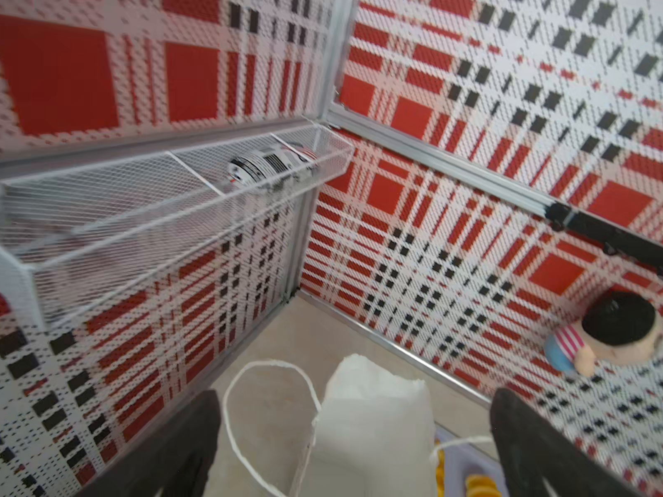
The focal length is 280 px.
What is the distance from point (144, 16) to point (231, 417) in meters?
0.539

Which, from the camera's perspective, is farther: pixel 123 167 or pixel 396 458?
pixel 396 458

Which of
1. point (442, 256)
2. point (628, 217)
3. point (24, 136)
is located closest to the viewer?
point (24, 136)

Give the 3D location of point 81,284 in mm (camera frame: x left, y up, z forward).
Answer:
(179, -24, 217)

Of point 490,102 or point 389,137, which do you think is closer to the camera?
point 490,102

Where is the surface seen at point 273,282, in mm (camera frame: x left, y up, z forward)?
(149, -83, 755)

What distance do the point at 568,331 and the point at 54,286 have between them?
2.212ft

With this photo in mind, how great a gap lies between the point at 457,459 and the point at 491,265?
365 millimetres

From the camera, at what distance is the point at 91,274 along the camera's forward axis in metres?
0.224

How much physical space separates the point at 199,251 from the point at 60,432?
25.4 centimetres

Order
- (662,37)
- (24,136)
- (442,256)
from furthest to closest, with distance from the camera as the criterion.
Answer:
1. (442,256)
2. (662,37)
3. (24,136)

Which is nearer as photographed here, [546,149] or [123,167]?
[123,167]

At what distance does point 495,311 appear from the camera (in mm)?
595

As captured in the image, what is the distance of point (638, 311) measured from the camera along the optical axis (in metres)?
0.383

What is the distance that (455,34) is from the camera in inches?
16.56

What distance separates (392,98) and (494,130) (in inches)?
7.28

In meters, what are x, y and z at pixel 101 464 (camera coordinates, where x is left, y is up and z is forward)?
(0.354, -0.314, 0.467)

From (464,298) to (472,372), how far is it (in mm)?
220

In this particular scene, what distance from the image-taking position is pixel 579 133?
0.395 meters

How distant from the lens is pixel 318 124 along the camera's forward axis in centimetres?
51.5

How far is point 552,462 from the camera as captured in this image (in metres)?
0.061

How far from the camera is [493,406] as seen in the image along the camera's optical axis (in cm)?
8.9

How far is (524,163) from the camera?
1.460ft
